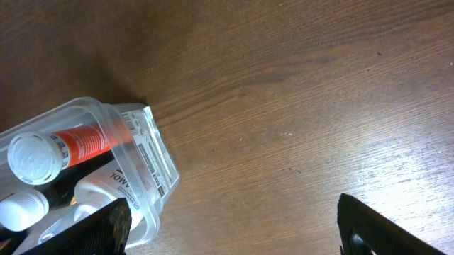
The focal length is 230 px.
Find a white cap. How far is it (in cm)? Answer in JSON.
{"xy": [24, 207], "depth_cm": 18.6}
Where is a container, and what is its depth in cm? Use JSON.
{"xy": [145, 163], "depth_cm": 21.2}
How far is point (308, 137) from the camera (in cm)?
25.6
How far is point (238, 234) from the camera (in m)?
0.291
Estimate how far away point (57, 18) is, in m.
0.272
